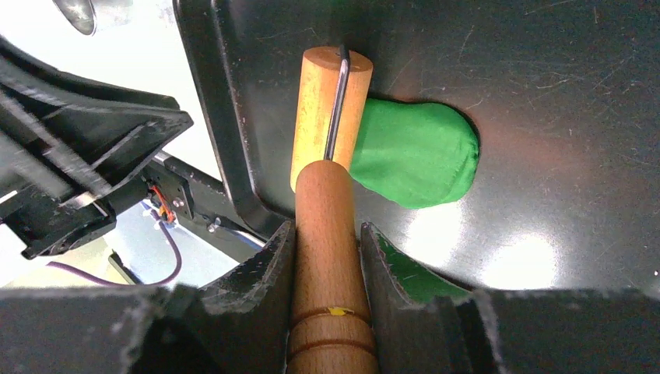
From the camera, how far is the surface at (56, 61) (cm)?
43.3 centimetres
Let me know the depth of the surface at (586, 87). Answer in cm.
15.2 centimetres
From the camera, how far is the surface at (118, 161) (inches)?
9.6 inches
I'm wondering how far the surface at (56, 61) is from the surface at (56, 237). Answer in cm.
23.9 centimetres
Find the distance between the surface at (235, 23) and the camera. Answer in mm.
241 millimetres
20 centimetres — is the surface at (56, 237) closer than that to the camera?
no
